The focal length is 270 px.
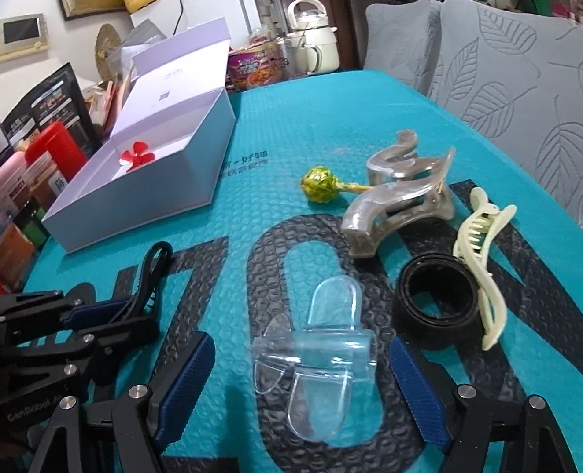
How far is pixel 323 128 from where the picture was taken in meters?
0.292

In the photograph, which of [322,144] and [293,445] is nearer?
[293,445]

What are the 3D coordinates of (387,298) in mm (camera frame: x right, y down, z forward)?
(51, 32, 135)

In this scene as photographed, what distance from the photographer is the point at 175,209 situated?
0.769 ft

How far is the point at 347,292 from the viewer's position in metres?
0.142

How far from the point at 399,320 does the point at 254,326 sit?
76 millimetres

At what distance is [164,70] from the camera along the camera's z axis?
43.8 cm

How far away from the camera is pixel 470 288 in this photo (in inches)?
3.98

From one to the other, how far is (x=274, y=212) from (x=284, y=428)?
0.485 feet

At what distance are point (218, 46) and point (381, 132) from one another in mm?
401

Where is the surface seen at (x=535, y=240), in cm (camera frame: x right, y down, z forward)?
(16.3, -0.2, 12.7)

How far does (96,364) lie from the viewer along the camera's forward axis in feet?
0.327

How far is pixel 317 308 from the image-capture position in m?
0.140

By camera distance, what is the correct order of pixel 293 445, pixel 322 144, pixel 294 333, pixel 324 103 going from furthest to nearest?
pixel 324 103 → pixel 322 144 → pixel 294 333 → pixel 293 445

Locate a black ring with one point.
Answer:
[435,299]

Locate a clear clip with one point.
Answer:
[313,366]

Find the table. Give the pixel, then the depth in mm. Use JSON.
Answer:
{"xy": [291, 128], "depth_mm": 310}

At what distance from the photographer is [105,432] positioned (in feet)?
0.168

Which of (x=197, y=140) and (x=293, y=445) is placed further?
(x=197, y=140)

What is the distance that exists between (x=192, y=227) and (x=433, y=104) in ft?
1.035
